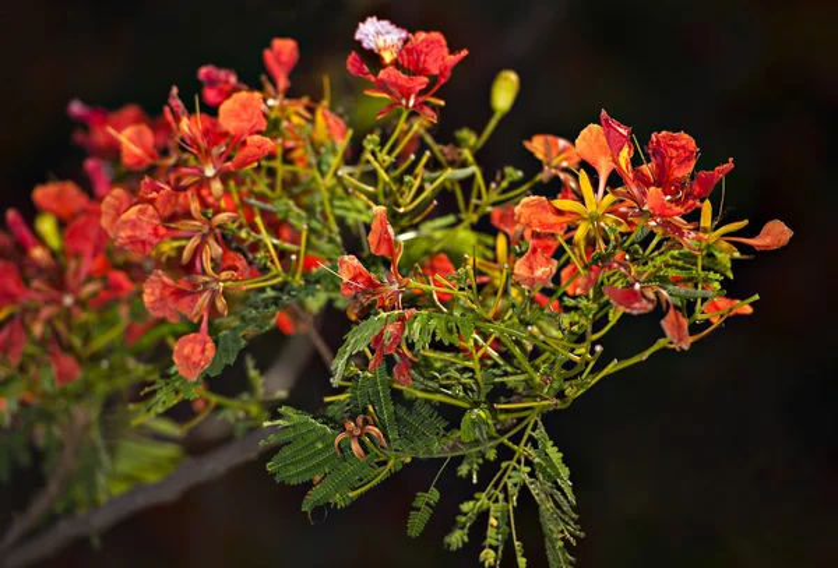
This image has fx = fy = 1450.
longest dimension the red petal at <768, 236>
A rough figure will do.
4 cm
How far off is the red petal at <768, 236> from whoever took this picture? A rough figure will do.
96 cm
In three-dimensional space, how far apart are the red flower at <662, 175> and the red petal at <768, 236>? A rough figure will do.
8 cm
